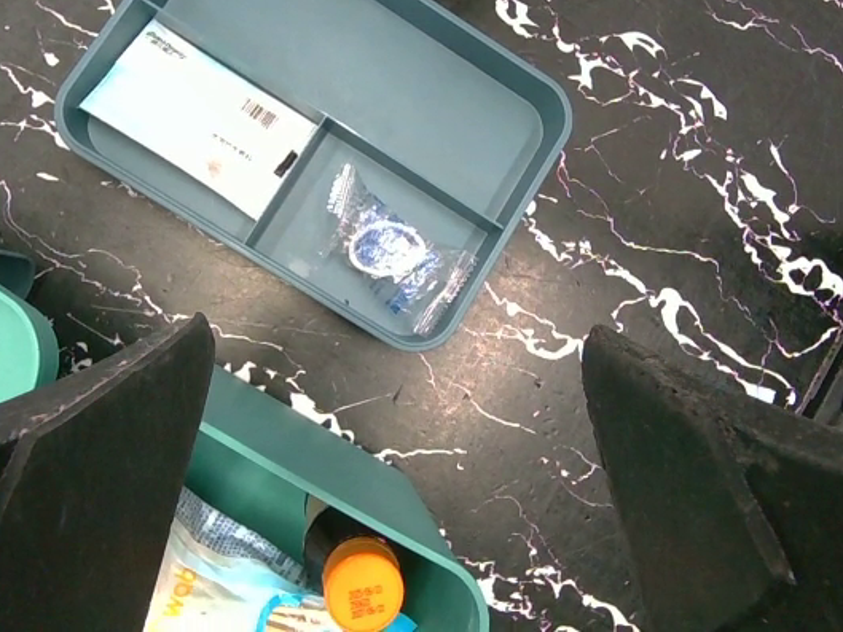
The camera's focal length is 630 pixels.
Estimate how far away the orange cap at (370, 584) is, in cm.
22.3
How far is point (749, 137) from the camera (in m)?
0.361
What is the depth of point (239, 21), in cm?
32.2
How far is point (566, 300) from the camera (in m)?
0.341
